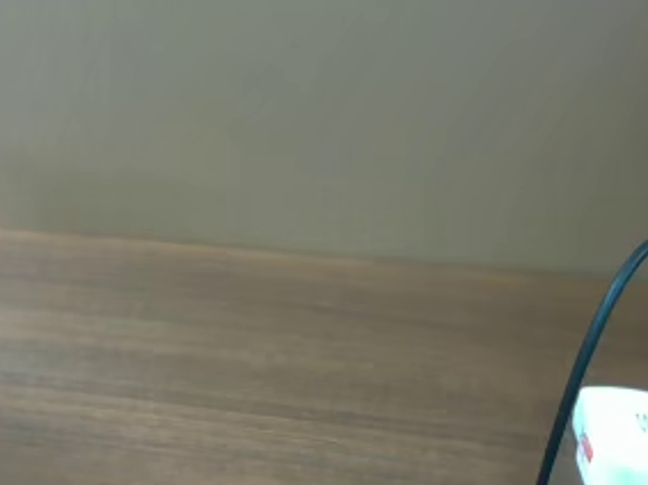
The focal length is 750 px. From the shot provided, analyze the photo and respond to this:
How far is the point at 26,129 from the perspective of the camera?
627 mm

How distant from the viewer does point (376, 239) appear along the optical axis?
644 mm

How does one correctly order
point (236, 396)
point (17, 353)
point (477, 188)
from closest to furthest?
point (236, 396)
point (17, 353)
point (477, 188)

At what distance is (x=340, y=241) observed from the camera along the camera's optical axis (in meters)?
0.648

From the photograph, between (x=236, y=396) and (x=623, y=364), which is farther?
(x=623, y=364)

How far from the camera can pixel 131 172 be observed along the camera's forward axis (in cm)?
63.6

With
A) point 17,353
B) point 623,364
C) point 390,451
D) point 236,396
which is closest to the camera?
point 390,451

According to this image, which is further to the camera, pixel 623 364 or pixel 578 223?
pixel 578 223

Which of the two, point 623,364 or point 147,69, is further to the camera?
point 147,69

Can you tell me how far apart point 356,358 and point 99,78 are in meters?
0.316

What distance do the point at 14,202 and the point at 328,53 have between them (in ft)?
1.012

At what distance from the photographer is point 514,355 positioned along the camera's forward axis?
0.510m

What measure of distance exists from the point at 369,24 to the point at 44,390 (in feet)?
1.164

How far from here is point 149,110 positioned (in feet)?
2.016

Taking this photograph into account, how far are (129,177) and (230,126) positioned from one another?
101 mm

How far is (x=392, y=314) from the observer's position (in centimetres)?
55.6

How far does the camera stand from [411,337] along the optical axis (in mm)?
525

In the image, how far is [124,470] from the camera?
1.239ft

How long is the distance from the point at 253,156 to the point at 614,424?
371 millimetres

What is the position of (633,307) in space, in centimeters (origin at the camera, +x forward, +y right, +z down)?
(58.9, 24.1, 5.2)

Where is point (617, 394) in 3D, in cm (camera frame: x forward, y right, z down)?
(37.6, 14.7, 7.7)

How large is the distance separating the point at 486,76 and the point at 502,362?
226 mm

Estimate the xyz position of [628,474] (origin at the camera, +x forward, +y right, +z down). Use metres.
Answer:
(0.332, 0.135, 0.104)
